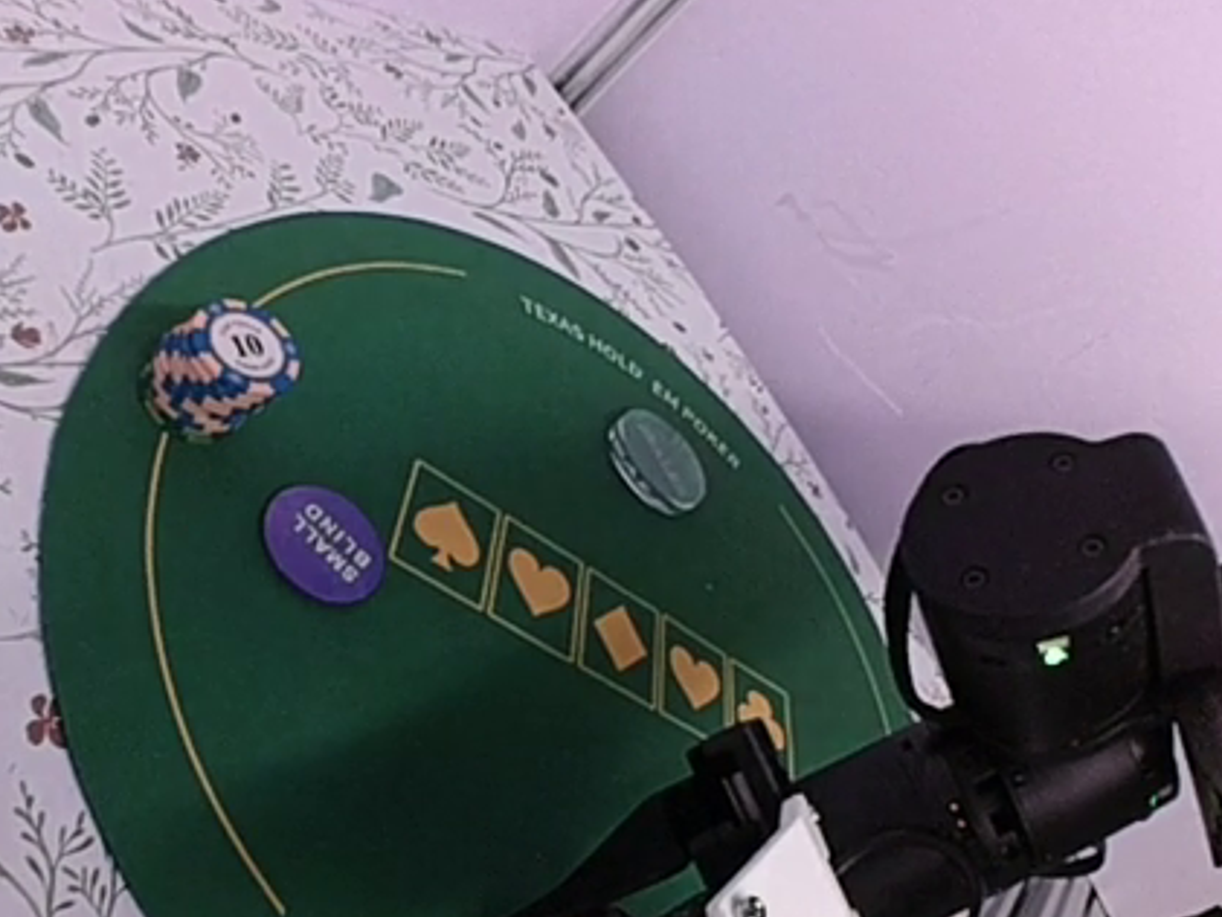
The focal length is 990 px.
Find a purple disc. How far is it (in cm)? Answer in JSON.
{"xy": [323, 544], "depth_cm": 33.5}
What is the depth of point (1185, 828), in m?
0.64
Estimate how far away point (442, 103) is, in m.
0.58
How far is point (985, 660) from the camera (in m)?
0.20
